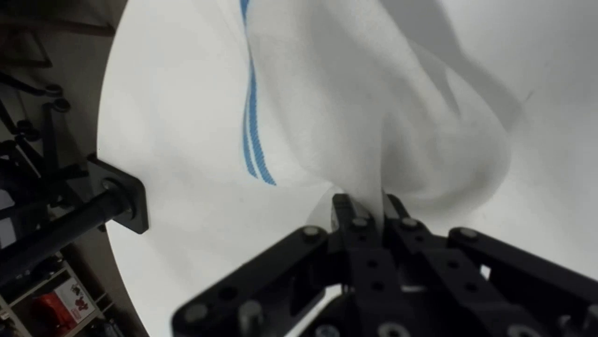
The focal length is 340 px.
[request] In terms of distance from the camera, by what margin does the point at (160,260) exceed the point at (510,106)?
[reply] ~24.8cm
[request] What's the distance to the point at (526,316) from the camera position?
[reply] ~7.6cm
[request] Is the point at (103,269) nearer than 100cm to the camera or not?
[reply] no
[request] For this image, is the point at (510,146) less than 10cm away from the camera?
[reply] no
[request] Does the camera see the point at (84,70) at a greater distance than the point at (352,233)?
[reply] yes
